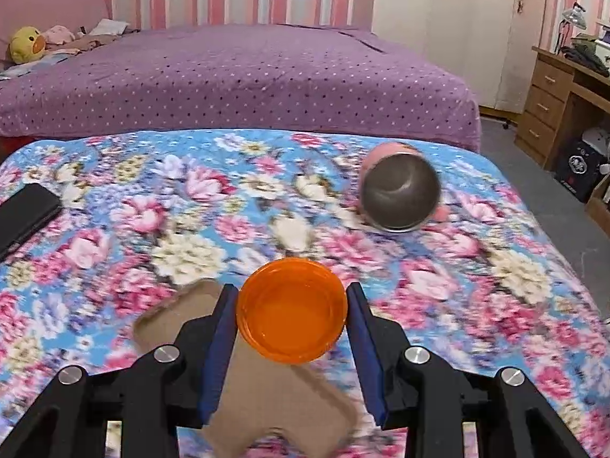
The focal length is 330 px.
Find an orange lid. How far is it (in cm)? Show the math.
Location: (291, 310)
Opposite edges: (279, 362), (302, 258)
Size in pixels = √((302 − 279)² + (362 − 258)²) = 107 px
True size ≈ 3.9 cm
Distance = focal length × true size ÷ size in pixels = 330 × 3.9 ÷ 107 = 12.0 cm
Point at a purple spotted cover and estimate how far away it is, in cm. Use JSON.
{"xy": [211, 85], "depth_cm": 88.3}
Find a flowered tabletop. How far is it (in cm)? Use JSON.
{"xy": [130, 246], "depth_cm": 26.6}
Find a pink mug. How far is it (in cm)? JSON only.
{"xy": [400, 188], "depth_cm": 31.1}
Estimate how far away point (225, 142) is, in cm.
39.4
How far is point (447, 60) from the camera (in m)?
2.12
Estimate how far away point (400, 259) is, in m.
0.27
